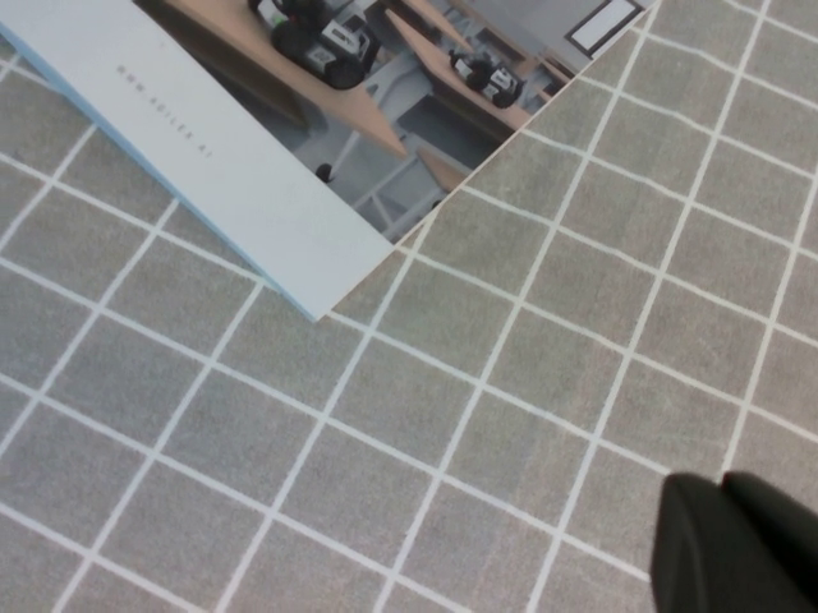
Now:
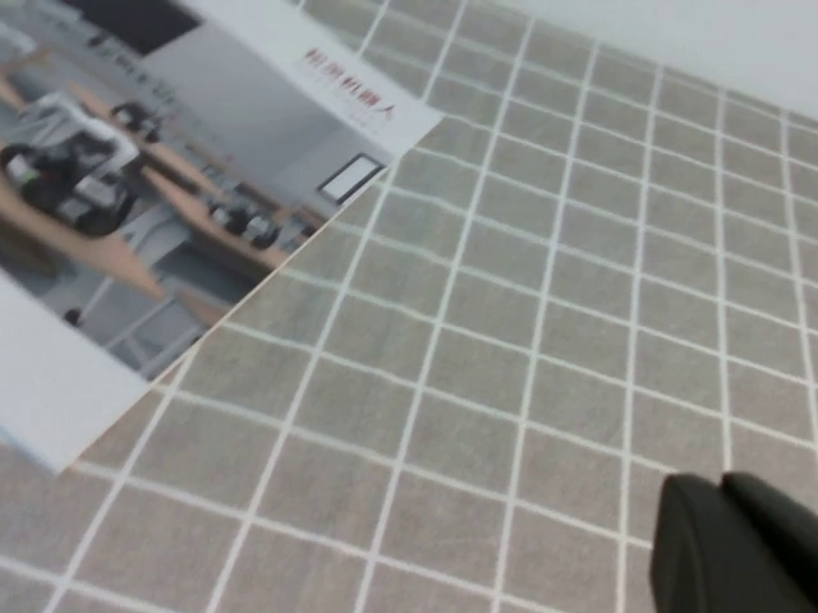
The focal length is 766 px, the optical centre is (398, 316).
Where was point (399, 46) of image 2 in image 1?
out of view
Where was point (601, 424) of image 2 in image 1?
out of view
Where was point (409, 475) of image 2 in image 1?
[640, 365]
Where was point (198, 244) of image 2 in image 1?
[440, 99]
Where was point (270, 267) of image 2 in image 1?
[511, 128]
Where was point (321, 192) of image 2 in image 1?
[570, 39]
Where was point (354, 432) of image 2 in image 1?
[587, 314]
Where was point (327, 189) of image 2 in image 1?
[577, 37]
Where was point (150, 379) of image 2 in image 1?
[394, 241]
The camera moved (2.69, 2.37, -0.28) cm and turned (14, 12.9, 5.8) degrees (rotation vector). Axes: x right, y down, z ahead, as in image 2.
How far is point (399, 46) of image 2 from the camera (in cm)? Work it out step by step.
In image 1: out of view, so can't triangulate
Depth by eye ~ 48.6 cm
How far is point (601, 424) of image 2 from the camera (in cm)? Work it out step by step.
In image 1: out of view, so can't triangulate
Depth by eye ~ 34.9 cm
